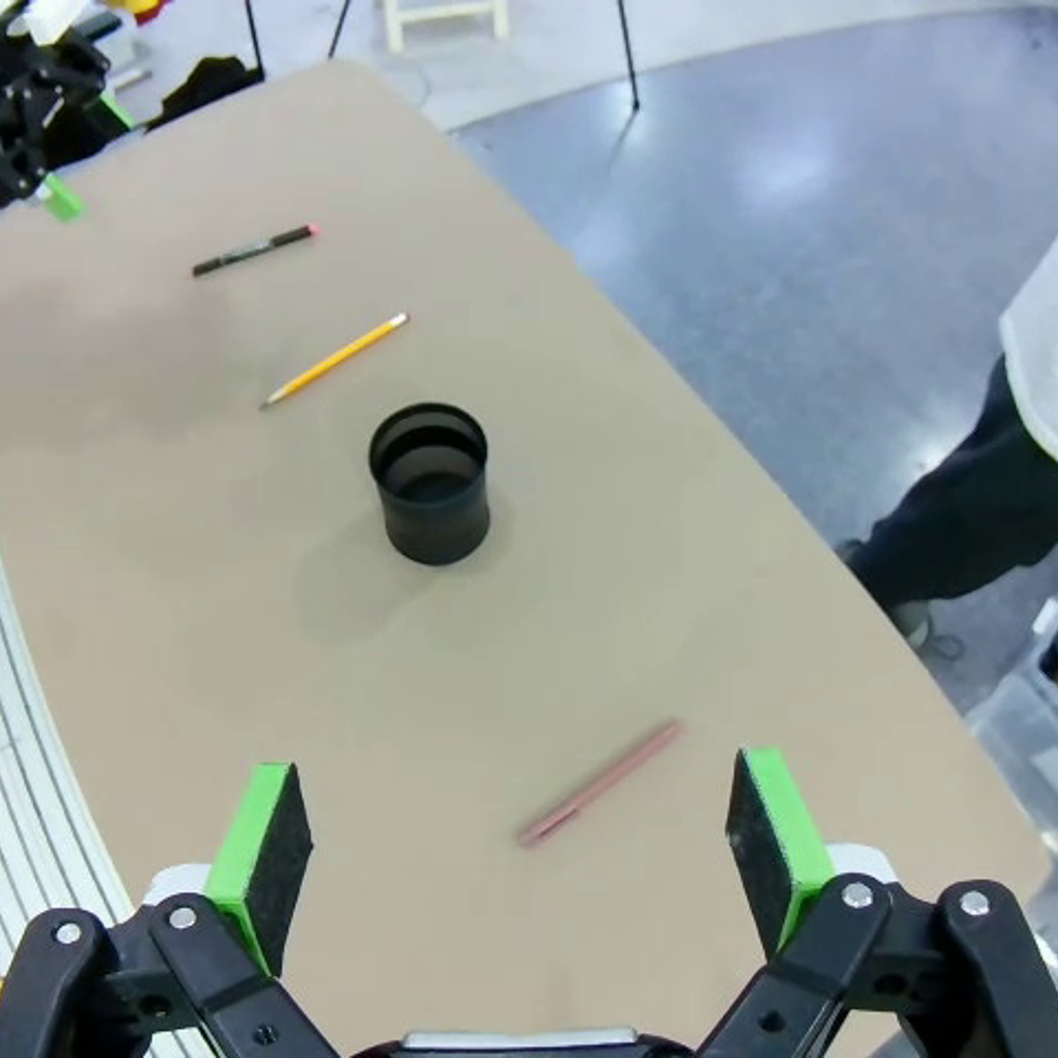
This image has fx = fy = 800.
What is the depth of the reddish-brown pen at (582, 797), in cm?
55.7
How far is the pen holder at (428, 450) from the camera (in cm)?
59.7
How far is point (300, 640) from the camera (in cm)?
58.3
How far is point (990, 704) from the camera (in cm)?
136.1
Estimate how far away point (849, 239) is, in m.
2.072
